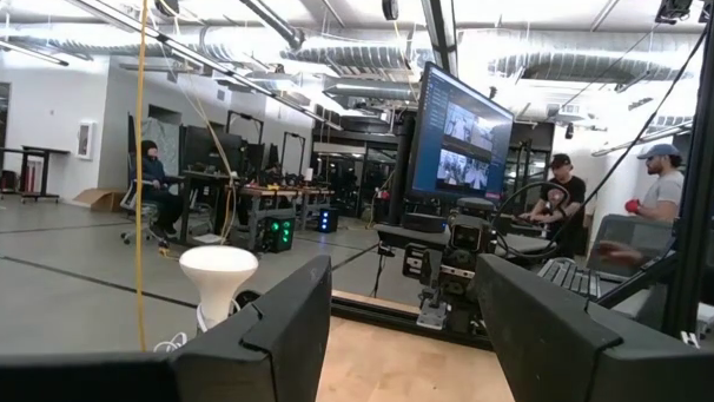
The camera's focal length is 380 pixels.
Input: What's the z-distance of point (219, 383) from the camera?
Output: 4.4 centimetres
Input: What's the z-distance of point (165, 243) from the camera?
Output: 440.2 centimetres
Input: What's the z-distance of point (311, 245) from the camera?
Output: 522.4 centimetres
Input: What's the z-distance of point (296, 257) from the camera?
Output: 462.7 centimetres
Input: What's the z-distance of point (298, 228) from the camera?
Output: 594.4 centimetres
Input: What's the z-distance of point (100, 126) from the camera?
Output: 576.9 centimetres
